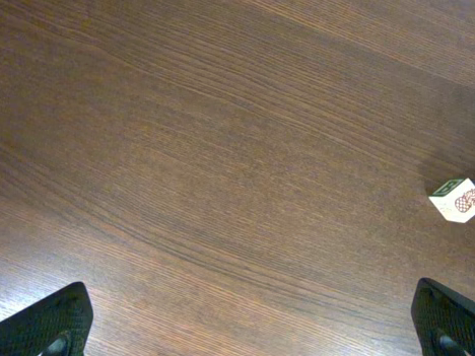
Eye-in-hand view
Operator: From the camera's view, which side of the gripper is the pineapple block seen at (458, 199) on, left or right?
Robot: Right.
Operator: In a selfie-style mirrored version of this photo, is the pineapple block seen at (458, 199) on the right side?
Robot: No.
